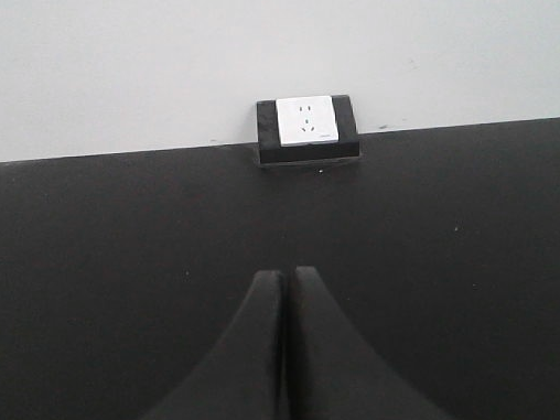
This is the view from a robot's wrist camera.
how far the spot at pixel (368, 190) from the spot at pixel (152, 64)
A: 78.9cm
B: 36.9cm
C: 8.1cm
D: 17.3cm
B
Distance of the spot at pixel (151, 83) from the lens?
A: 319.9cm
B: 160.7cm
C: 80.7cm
C
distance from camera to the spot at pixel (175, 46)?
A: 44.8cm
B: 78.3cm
B
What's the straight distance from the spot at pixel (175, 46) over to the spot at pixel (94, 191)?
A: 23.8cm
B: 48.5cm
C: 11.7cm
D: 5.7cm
A
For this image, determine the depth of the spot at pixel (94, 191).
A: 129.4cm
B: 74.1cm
B
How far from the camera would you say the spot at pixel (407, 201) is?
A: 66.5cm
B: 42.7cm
A
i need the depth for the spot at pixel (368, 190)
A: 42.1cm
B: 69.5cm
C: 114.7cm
B
